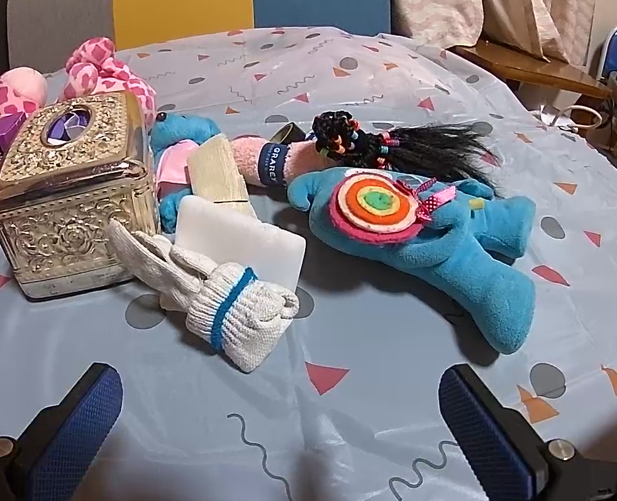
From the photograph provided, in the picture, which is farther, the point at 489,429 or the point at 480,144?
the point at 480,144

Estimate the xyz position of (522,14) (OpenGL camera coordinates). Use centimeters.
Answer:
(66.3, 70.6, -87.4)

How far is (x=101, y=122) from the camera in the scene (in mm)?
250

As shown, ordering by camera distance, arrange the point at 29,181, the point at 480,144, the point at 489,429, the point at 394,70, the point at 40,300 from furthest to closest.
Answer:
the point at 394,70 → the point at 480,144 → the point at 40,300 → the point at 29,181 → the point at 489,429

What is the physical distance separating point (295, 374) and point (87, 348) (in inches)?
5.42

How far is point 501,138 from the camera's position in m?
0.462

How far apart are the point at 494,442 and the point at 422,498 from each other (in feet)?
0.396

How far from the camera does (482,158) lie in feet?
1.080

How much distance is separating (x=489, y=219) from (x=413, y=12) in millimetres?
895

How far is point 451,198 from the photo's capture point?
9.38 inches

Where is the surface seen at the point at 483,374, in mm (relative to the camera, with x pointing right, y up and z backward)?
(113, -78, -220)

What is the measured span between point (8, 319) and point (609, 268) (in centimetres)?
53.5

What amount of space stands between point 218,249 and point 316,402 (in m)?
0.115

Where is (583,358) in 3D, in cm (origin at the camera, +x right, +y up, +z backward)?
(20.5, -7.8, -22.4)

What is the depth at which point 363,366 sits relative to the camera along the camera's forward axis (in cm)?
22.6

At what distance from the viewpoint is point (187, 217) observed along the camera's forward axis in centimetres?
25.8

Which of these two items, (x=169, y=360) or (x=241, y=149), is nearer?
(x=169, y=360)

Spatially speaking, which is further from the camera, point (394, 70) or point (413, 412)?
point (394, 70)

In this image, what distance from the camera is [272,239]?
0.777 ft

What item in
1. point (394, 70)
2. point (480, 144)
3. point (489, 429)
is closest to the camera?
point (489, 429)

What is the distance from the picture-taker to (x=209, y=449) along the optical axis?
0.180 metres

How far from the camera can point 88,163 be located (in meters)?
0.209

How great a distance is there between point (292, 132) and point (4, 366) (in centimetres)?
33.2
